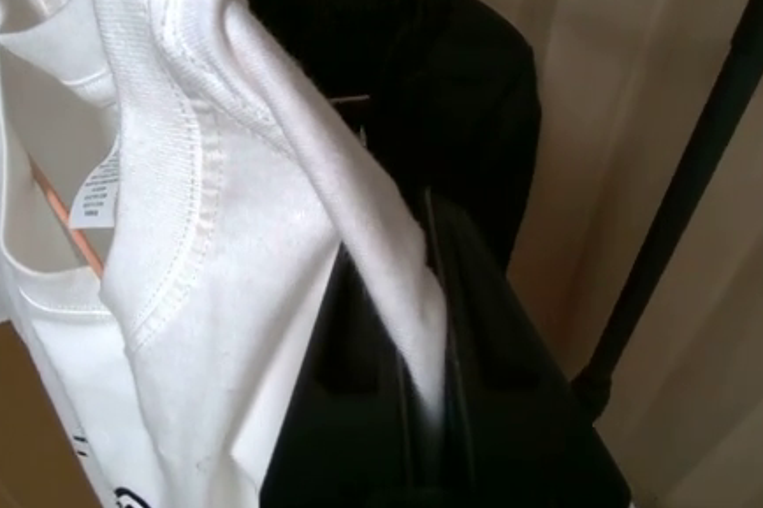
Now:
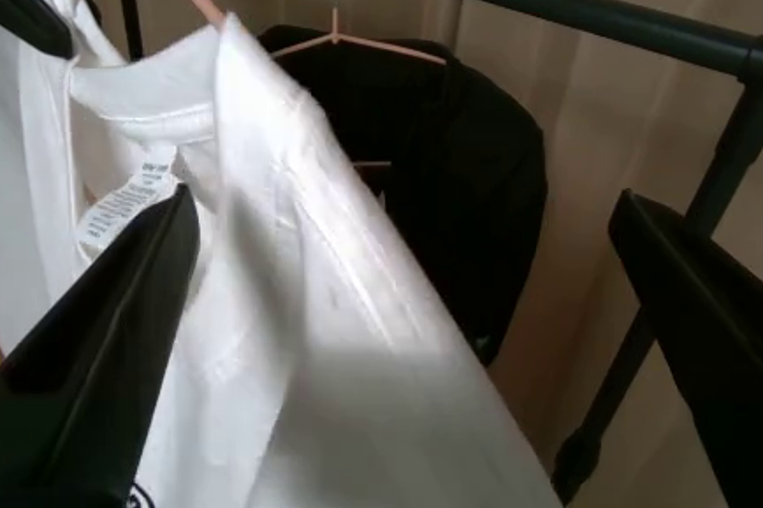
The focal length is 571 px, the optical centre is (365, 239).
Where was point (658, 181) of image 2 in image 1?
[658, 104]
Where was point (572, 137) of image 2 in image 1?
[565, 59]
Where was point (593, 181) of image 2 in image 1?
[590, 106]
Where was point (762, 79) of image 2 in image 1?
out of view
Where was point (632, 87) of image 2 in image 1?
out of view
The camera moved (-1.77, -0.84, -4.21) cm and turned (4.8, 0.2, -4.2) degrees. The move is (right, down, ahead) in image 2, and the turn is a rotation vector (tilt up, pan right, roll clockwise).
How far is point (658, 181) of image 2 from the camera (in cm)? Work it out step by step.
Match in image 1: (658, 104)
Lens distortion: small
With the camera's turn undone = (658, 104) rotated by (-4.8, -0.2, 4.2) degrees = (658, 175)
Shift in y = 175 - 181 = -6 px, too small to triangulate
Depth by eye ≈ 72.0 cm
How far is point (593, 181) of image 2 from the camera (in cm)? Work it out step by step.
Match in image 1: (590, 106)
Lens distortion: small
With the camera's turn undone = (590, 106) rotated by (-4.8, -0.2, 4.2) degrees = (592, 172)
Shift in y = 172 - 181 = -9 px, too small to triangulate
Depth by eye ≈ 77.2 cm
